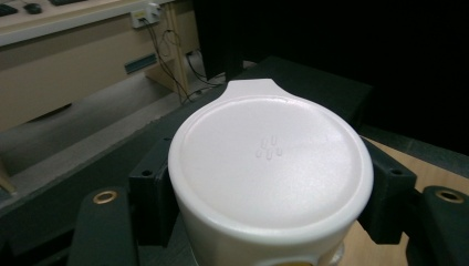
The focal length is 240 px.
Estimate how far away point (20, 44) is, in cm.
112.1
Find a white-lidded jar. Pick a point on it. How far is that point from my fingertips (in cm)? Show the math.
Where the fingertips would meet: at (255, 149), depth ≈ 11.4 cm
White-lidded jar: at (270, 183), depth ≈ 7.0 cm
Ahead = object depth - fingertip depth = 7.0 - 11.4 = -4.4 cm
Right of the fingertips ≈ 0.1 cm
Down from the fingertips ≈ 0.7 cm
Distance = √(ahead² + right² + down²) = √((-4.4)² + 0.1² + 0.7²) = 4.5 cm
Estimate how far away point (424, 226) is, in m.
0.06
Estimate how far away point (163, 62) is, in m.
1.71
